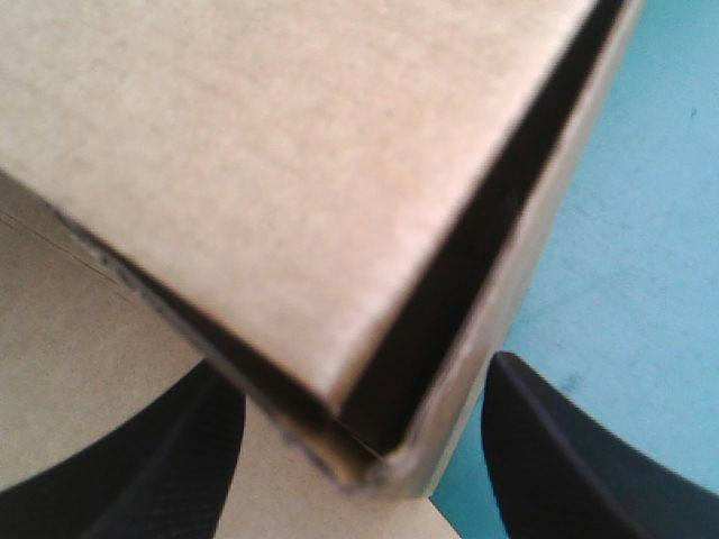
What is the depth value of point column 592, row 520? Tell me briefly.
Looks like 70 mm.
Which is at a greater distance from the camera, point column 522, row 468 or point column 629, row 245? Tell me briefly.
Looks like point column 629, row 245.
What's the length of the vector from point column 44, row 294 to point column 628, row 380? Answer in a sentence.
I get 274 mm.
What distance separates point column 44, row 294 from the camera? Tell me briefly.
Approximately 279 mm.
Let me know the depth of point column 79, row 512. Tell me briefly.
Approximately 62 mm.
